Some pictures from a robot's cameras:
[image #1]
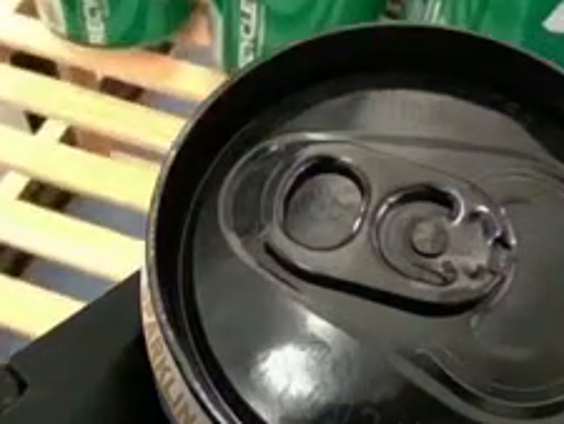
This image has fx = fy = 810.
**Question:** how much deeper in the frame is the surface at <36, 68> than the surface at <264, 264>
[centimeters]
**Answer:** 25.4 cm.

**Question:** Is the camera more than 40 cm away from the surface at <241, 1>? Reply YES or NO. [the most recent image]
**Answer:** NO.

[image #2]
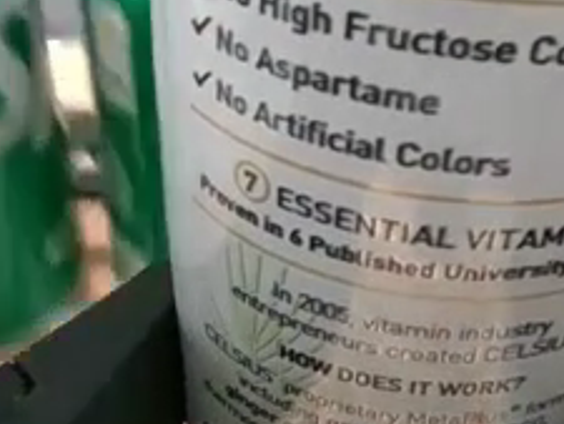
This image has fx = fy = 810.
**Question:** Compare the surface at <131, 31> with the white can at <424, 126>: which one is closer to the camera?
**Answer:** The white can at <424, 126>.

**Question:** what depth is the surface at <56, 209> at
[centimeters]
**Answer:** 21.8 cm.

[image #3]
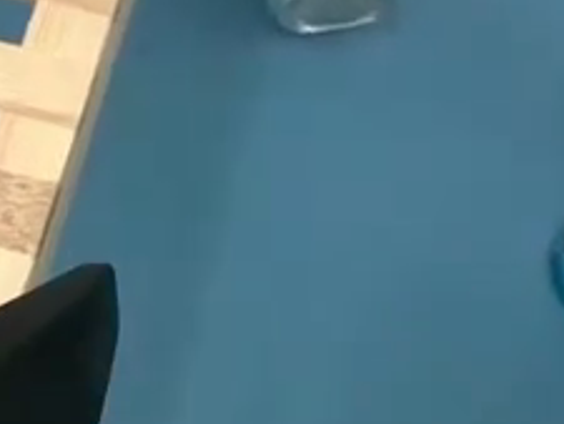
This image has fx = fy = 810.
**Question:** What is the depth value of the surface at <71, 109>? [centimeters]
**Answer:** 16.9 cm.

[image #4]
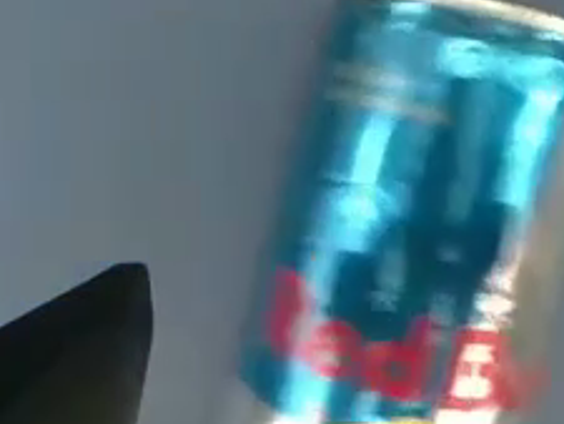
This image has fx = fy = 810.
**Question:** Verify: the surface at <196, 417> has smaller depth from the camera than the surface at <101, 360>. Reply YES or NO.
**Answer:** NO.

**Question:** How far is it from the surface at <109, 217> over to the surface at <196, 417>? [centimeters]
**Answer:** 4.7 cm.

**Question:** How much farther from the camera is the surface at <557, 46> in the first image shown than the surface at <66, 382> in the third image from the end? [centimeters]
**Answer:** 16.4 cm.

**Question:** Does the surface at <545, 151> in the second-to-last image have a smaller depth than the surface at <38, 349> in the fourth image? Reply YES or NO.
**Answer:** NO.

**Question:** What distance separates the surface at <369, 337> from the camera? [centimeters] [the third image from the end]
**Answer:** 7.3 cm.

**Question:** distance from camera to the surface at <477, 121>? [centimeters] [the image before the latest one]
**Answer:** 36.6 cm.

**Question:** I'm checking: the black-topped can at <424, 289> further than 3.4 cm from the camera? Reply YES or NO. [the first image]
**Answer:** YES.

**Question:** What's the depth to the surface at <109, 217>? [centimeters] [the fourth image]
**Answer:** 17.7 cm.

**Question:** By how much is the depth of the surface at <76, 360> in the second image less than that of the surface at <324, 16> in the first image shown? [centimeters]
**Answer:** 18.8 cm.

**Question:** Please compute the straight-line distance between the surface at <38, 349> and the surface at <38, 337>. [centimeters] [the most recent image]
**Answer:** 0.4 cm.

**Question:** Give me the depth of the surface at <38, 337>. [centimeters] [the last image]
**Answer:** 8.3 cm.

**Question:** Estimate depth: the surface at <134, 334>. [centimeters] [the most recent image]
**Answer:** 9.8 cm.

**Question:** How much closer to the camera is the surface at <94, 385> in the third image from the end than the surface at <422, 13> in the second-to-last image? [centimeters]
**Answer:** 30.5 cm.

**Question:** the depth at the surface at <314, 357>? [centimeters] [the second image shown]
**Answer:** 7.6 cm.

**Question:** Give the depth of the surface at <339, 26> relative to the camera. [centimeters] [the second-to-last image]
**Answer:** 36.5 cm.

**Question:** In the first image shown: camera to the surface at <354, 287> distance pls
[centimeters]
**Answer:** 7.7 cm.

